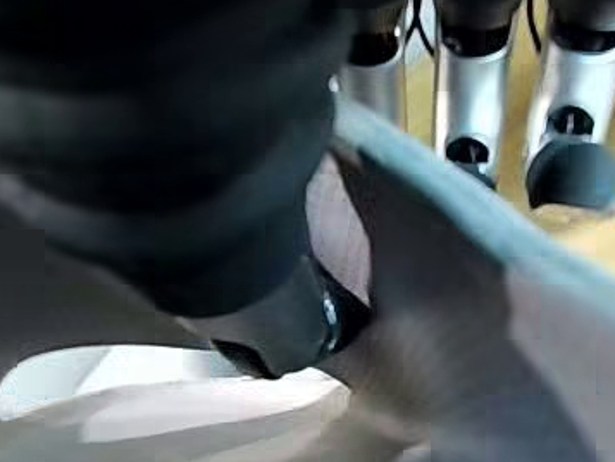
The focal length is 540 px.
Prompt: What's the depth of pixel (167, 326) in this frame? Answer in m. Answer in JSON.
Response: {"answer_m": 0.127}

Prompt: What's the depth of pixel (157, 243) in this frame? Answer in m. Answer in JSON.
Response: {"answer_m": 0.064}

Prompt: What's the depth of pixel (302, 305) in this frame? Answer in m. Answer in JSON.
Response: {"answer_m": 0.086}

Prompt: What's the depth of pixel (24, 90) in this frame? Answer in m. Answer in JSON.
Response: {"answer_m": 0.051}

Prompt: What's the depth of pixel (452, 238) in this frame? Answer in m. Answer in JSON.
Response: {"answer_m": 0.082}

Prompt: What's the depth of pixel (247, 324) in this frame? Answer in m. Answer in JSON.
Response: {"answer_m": 0.081}

